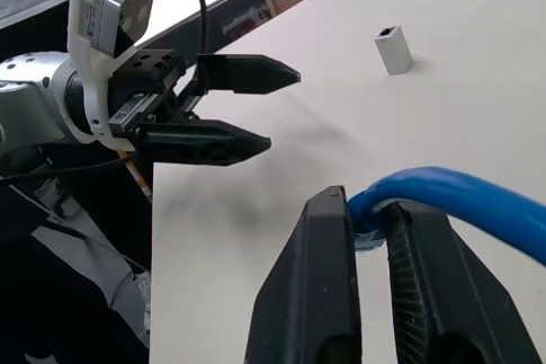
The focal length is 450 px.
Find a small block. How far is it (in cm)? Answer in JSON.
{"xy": [392, 47], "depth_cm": 35.4}
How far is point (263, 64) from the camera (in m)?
0.33
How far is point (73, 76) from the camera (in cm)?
29.6
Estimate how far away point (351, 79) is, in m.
0.39
